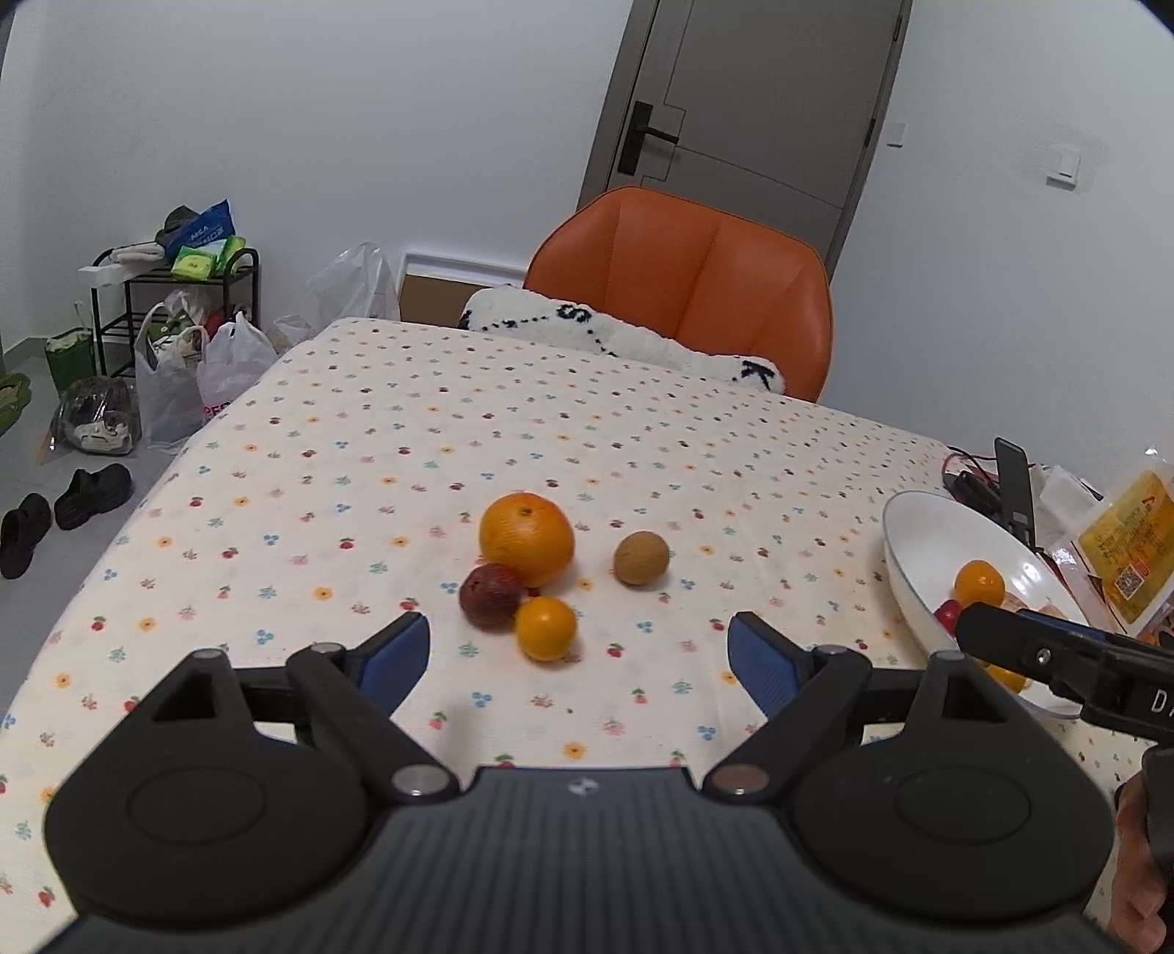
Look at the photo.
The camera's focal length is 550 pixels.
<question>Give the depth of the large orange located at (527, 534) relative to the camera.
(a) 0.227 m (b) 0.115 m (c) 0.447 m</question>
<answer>a</answer>
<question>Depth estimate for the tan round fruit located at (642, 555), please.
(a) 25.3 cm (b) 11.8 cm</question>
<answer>a</answer>
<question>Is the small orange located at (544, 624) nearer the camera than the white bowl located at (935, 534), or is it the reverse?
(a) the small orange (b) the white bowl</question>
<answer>a</answer>
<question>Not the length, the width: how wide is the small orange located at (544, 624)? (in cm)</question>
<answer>2.4 cm.</answer>
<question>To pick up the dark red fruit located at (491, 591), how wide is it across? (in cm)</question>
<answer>2.4 cm.</answer>
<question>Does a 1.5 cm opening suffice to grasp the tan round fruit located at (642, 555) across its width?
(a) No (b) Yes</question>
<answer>a</answer>
